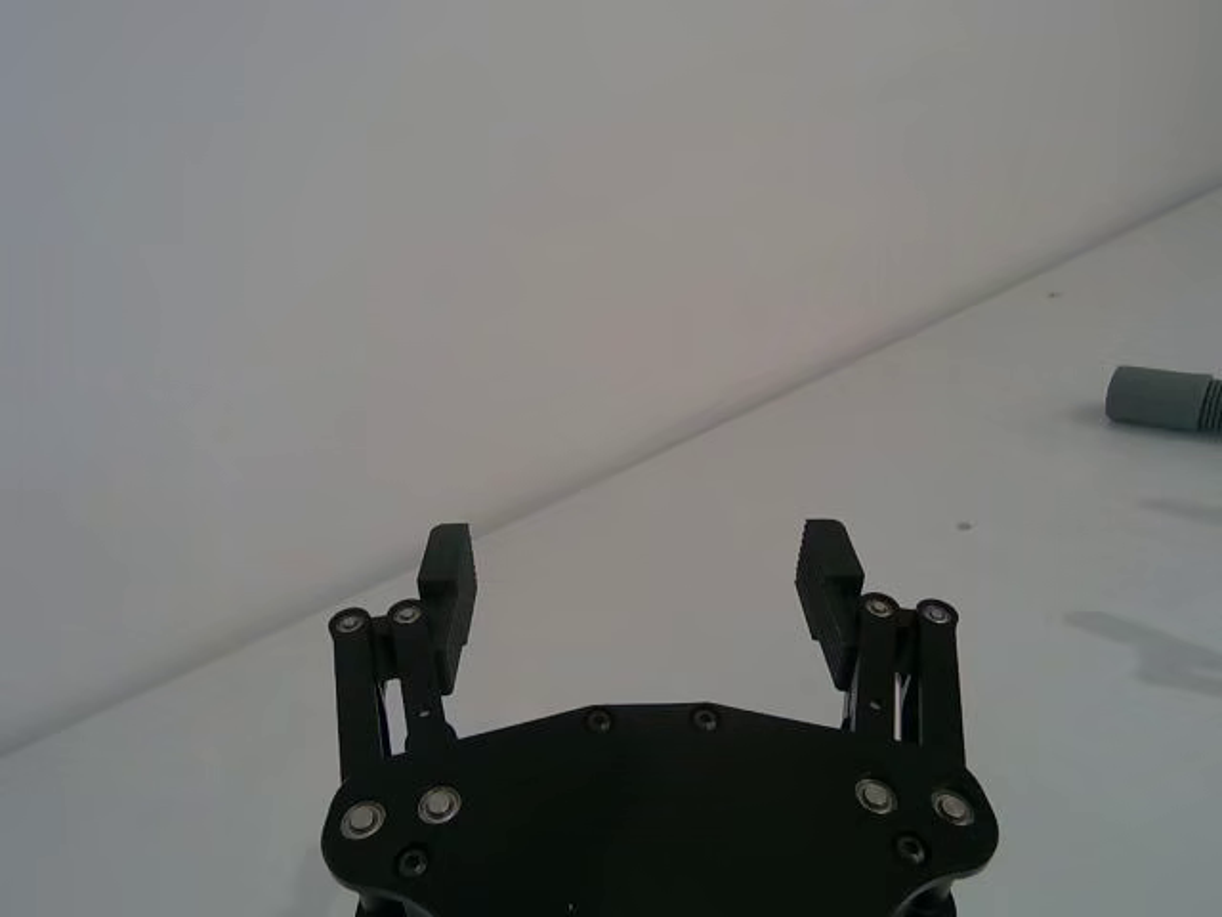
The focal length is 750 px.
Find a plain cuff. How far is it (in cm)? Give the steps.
Position in the image: (1163, 400)
Edges: (1161, 430), (1168, 371)
Apparent span = sqrt((1168 - 1161)^2 + (430 - 371)^2) = 59 px
Physical span ≈ 3.0 cm
Distance = focal length * physical span / apparent span = 750 * 3.0 / 59 = 38.1 cm
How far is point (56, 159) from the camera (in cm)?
29.4
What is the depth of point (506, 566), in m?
0.389
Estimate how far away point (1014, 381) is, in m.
0.459
